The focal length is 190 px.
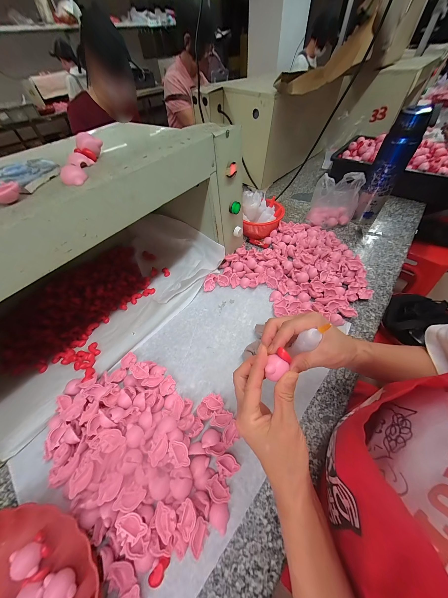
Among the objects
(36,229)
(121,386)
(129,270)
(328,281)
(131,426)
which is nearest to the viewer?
(36,229)

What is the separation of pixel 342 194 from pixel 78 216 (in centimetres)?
67.0

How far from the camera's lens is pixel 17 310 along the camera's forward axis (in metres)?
0.43

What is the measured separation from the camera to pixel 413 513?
0.14 m

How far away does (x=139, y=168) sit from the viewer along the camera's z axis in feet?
0.87

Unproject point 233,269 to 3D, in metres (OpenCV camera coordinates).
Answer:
(0.025, -0.080, 0.532)

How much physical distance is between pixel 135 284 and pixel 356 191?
0.68m

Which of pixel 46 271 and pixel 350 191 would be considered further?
pixel 350 191

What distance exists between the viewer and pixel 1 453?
12.17 inches

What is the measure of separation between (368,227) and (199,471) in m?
0.79

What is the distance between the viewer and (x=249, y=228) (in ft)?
1.97

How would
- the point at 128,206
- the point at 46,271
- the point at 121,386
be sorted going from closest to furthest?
1. the point at 46,271
2. the point at 128,206
3. the point at 121,386

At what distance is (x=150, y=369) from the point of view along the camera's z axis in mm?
380

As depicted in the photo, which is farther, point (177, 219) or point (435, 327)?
point (177, 219)

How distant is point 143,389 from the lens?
354 millimetres

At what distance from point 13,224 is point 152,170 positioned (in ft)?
0.57

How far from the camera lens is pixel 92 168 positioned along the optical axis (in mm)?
268

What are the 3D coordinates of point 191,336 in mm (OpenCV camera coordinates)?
(-72, 85, 435)

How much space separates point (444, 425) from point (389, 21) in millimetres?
1029

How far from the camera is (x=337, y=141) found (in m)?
1.00

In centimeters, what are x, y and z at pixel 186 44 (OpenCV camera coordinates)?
(-21.5, -147.2, 111.8)

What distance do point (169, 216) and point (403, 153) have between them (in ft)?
2.06

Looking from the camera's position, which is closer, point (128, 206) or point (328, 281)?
point (128, 206)
